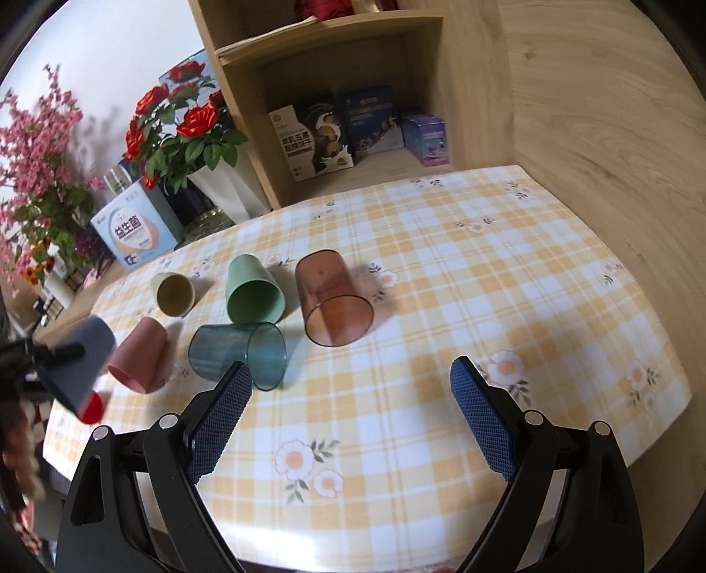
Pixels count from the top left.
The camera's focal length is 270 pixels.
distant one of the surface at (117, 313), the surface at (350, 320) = The surface at (117, 313)
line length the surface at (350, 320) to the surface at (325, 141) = 56.3 cm
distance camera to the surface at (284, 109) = 55.9 cm
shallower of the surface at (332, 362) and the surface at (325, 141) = The surface at (332, 362)
